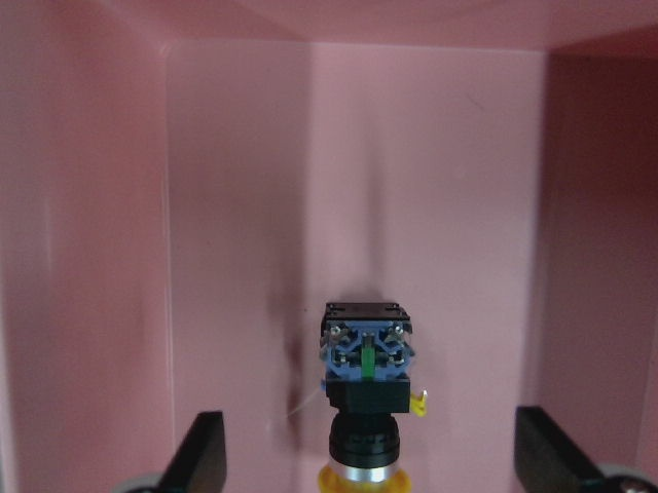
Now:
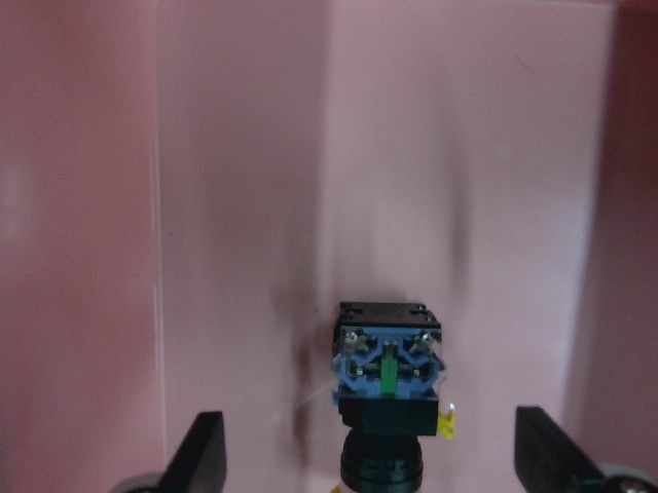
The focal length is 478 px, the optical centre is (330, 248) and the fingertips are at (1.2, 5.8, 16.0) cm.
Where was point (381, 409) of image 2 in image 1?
[362, 390]
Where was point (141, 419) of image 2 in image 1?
[153, 409]
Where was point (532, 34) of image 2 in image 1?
[479, 77]
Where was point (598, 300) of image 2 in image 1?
[546, 296]
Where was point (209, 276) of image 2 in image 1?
[212, 283]
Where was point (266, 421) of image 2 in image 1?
[263, 409]
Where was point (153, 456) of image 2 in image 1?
[163, 443]
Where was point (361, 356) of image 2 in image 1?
[344, 346]
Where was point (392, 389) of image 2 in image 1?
[370, 373]
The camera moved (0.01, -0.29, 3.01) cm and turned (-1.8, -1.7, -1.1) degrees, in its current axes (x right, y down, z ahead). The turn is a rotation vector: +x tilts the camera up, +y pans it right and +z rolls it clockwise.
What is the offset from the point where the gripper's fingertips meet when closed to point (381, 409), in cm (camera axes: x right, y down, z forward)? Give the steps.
In image 1: (362, 390)
Lens distortion: small
Without the rotation = (362, 390) rotated by (1.8, 1.7, 1.1) degrees = (373, 375)
Shift in y = 375 - 409 = -34 px
Pixels from centre = 375 - 248 = 127 px
Depth = (focal length · move down - pixels from centre · move ahead) / shift = (478 · (-0.29) - 127 · 3.01) / (-34) = (-138.62 - 382.27) / (-34) = -520.89 / (-34) = 15.3 cm
Right of the camera = (x - centre x) · depth / focal length = (381 - 330) · 15.3 / 478 = 1.6 cm
Down from the camera = (y - centre y) · depth / focal length = (409 - 248) · 15.3 / 478 = 5.2 cm
Offset = (right, down, depth) - fingertips = (1.6, 5.2, 15.3) - (1.2, 5.8, 16.0) = (0.4, -0.6, -0.7) cm
Between the fingers? yes
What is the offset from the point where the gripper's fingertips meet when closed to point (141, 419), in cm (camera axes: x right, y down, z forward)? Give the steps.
In image 1: (153, 409)
Lens distortion: small
Without the rotation = (153, 409) rotated by (1.8, 1.7, 1.1) degrees = (168, 388)
Shift in y = 388 - 419 = -31 px
Pixels from centre = 388 - 248 = 140 px
Depth = (focal length · move down - pixels from centre · move ahead) / shift = (478 · (-0.29) - 140 · 3.01) / (-31) = (-138.62 - 421.4) / (-31) = -560.02 / (-31) = 18.1 cm
Right of the camera = (x - centre x) · depth / focal length = (141 - 330) · 18.1 / 478 = -7.2 cm
Down from the camera = (y - centre y) · depth / focal length = (419 - 248) · 18.1 / 478 = 6.5 cm
Offset = (right, down, depth) - fingertips = (-7.2, 6.5, 18.1) - (1.2, 5.8, 16.0) = (-8.4, 0.7, 2.1) cm
Between the fingers? no
